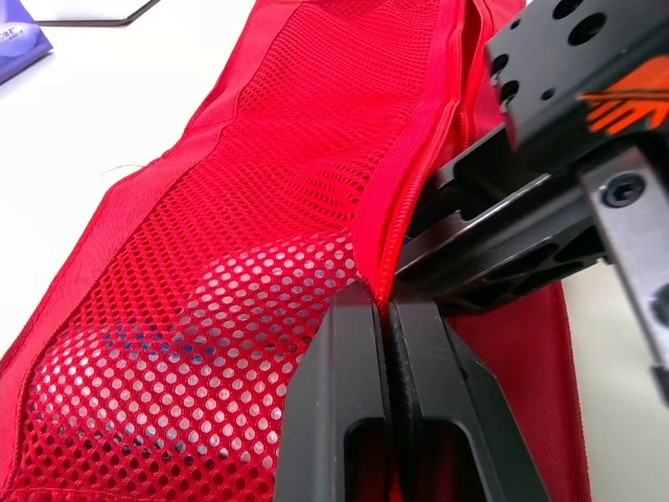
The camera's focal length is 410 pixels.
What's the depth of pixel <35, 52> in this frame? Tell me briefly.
The distance from the camera to pixel <35, 52> is 34.9 centimeters.
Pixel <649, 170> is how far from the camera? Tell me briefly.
The distance between the lens and pixel <649, 170> is 6.7 centimeters.
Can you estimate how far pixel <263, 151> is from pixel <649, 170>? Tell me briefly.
The 3D distance between pixel <649, 170> and pixel <263, 151> comes to 14.1 centimeters.
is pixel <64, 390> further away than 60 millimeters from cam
yes
